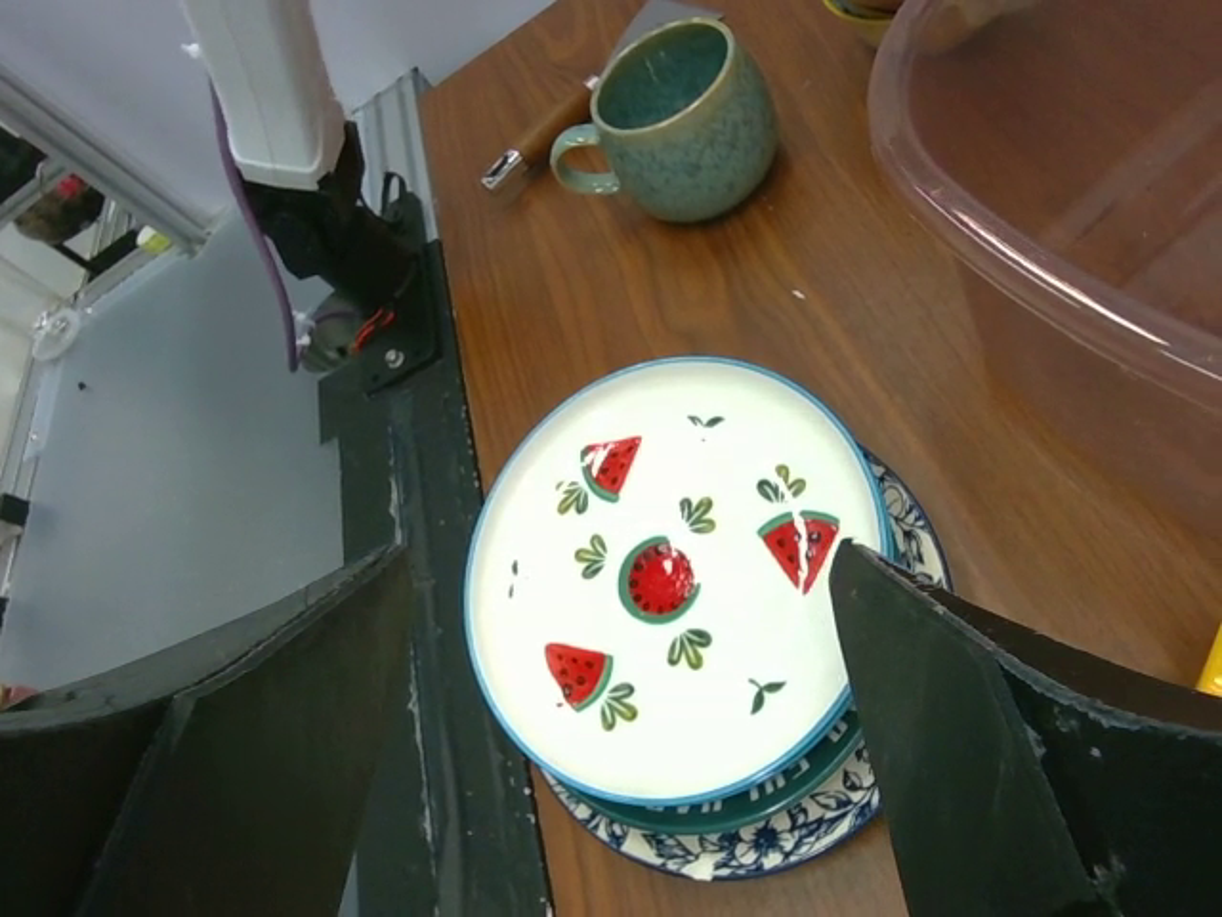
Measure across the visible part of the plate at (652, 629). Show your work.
True size ≈ 20.2 cm
Edge pixels: (602, 797), (741, 364)
Size in pixels = √((741 - 602)² + (797 - 364)²) = 455 px
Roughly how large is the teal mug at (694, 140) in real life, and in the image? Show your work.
True size ≈ 11.8 cm
Edge pixels: (603, 76), (757, 185)
Size in pixels = √((757 - 603)² + (185 - 76)²) = 189 px
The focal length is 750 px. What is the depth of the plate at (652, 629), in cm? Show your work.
Distance = focal length × true size / size in pixels = 750 × 20.2 / 455 = 33.3 cm
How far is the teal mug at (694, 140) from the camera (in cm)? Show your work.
Distance = focal length × true size / size in pixels = 750 × 11.8 / 189 = 46.8 cm
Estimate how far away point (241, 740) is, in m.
0.085
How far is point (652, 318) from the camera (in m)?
0.477
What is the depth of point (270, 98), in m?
0.419
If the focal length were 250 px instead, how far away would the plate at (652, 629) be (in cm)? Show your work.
Distance = focal length × true size / size in pixels = 250 × 20.2 / 455 = 11.1 cm
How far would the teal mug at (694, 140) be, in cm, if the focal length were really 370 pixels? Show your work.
Distance = focal length × true size / size in pixels = 370 × 11.8 / 189 = 23.1 cm
